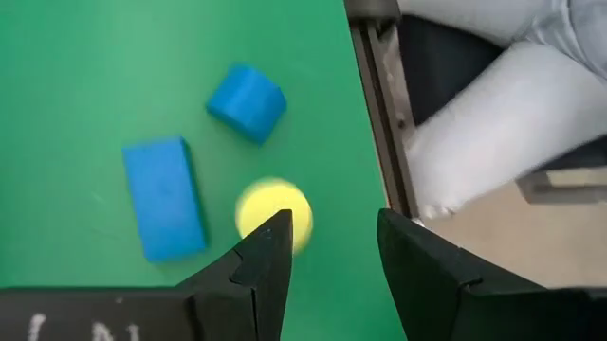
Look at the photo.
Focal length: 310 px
How big is the gap between the gripper tips and the blue cube seen at (248, 103)? A rough figure will do. Spell it out.
eight centimetres
